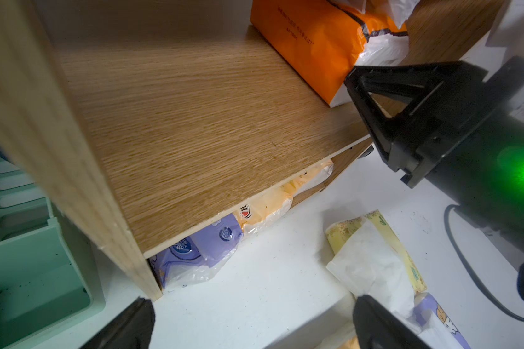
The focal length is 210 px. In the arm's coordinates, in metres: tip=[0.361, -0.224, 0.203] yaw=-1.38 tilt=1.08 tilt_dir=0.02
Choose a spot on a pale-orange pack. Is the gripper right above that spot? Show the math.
Pale-orange pack: pixel (327, 38)
Spot straight below the gripper: (206, 324)
Gap right in the picture ≈ 0.060 m
Gap up in the picture ≈ 0.207 m
Picture right, in the arm's axes = (cos(yaw), sin(yaw)) = (cos(-1.38), sin(-1.38)) = (0.190, -0.982)
Picture up, in the arm's axes = (-sin(yaw), cos(yaw)) = (0.982, 0.190)
Move = gap right · picture right + gap up · picture up = 0.060 · (0.190, -0.982) + 0.207 · (0.982, 0.190) = (0.215, -0.020) m
Goal = tip + move = (0.361, -0.224) + (0.215, -0.020) = (0.576, -0.244) m
Length of the move = √(0.215² + (-0.020)²) = 0.216 m
Lined up (within 0.02 m)? 0.216 ≥ 0.02, so no
